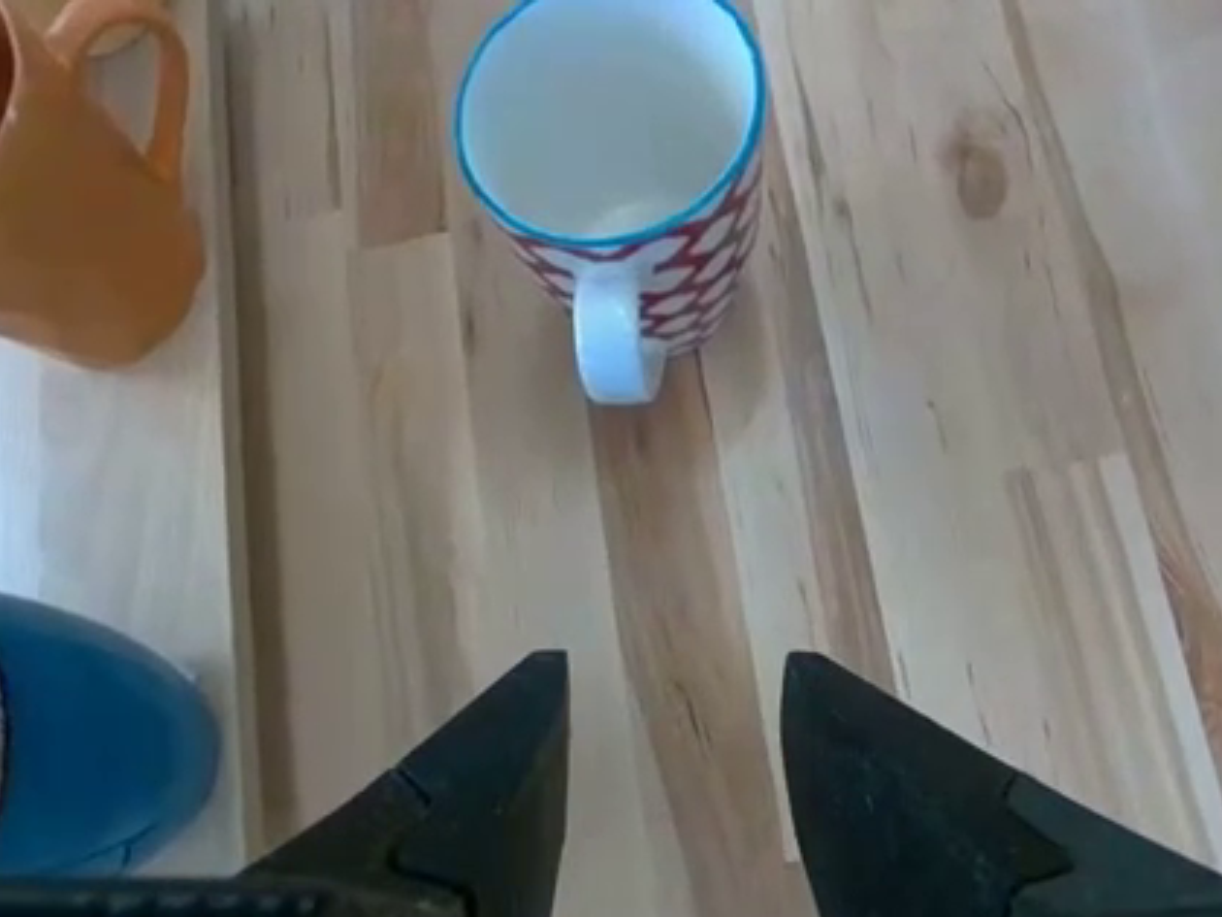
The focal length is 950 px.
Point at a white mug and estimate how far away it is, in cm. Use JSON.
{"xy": [612, 85], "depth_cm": 27.7}
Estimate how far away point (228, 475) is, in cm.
31.7
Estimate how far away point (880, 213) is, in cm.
34.1
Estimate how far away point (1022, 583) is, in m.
0.305
